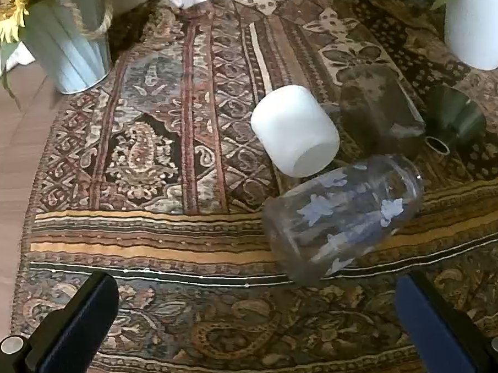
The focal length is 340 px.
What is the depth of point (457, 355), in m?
0.065
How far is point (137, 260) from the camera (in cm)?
27.7
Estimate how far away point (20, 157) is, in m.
0.365
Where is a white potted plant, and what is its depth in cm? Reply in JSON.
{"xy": [490, 19], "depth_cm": 34.8}
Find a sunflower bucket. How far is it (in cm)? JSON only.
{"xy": [71, 38], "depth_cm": 35.9}
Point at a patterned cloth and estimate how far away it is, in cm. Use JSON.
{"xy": [179, 234], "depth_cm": 29.1}
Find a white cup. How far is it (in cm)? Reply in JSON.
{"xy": [295, 129], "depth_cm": 28.4}
